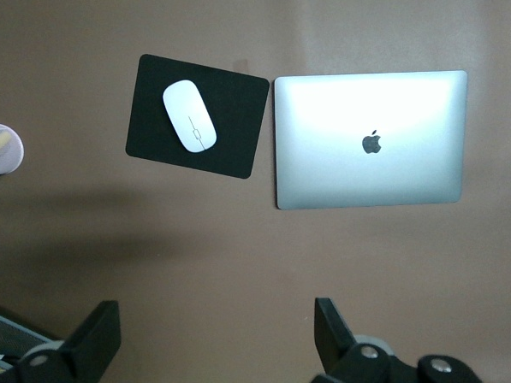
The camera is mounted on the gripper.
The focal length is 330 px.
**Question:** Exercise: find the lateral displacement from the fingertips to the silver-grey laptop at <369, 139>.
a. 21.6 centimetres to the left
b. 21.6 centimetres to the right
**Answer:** b. 21.6 centimetres to the right

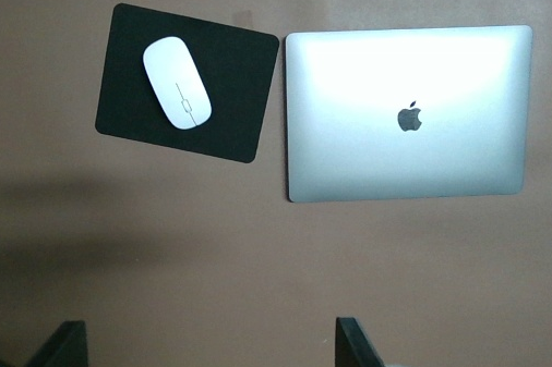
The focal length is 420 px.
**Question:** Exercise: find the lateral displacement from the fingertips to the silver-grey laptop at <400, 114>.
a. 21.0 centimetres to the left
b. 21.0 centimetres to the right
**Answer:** b. 21.0 centimetres to the right

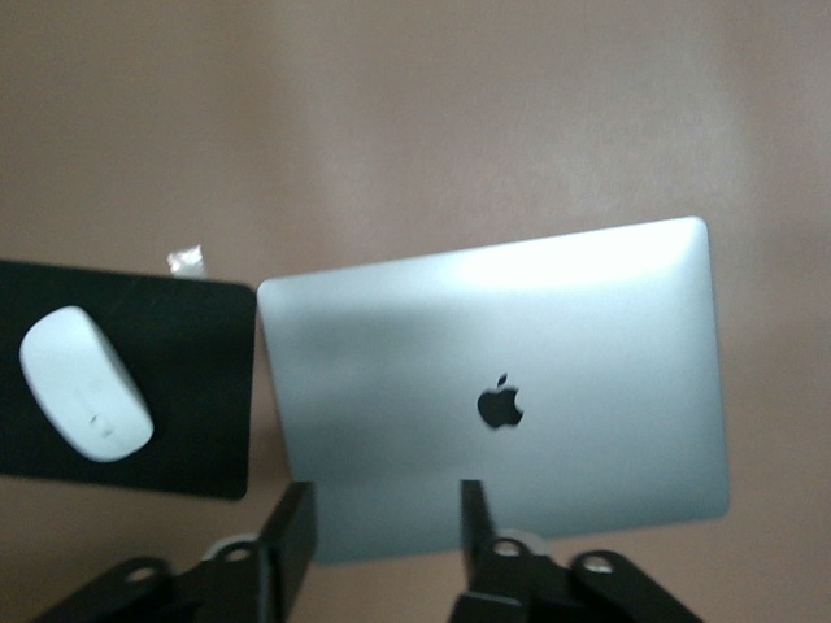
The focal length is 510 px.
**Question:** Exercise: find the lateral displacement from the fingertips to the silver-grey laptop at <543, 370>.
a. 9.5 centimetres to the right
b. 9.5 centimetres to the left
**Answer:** a. 9.5 centimetres to the right

